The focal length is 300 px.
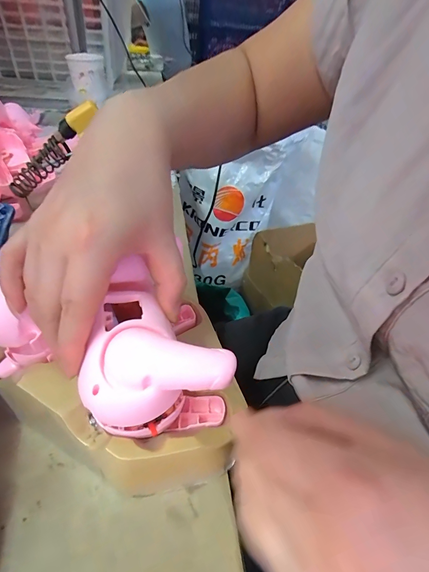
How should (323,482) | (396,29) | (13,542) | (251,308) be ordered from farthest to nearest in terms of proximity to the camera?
(251,308)
(396,29)
(13,542)
(323,482)

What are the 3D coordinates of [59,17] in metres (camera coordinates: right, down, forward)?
(-0.540, -0.898, 1.152)

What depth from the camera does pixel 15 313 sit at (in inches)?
6.48

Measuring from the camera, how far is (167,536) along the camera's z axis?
160 millimetres

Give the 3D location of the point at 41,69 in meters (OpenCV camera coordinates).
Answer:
(-0.671, -0.809, 1.250)

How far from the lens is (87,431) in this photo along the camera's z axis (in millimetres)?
166

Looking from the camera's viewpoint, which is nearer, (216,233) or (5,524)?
(5,524)

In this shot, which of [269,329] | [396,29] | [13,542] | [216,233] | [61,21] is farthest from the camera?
[61,21]

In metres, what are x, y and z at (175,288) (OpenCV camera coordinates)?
(-0.024, 0.003, 0.182)

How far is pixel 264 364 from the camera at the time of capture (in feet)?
1.016

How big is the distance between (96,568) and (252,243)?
2.902ft

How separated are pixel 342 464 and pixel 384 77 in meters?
0.230

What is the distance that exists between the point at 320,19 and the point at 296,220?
3.338ft

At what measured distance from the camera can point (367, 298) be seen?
0.582 ft

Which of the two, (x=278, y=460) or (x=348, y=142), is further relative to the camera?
(x=348, y=142)

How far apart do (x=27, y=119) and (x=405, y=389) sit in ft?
2.482

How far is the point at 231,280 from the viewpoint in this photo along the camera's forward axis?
0.981 meters

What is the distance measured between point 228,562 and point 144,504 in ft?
0.194

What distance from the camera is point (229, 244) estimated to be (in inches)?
35.81

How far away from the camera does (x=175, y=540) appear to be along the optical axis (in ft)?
0.522

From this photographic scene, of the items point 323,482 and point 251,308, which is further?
point 251,308

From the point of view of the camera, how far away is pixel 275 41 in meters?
0.302

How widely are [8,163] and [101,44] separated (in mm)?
1018
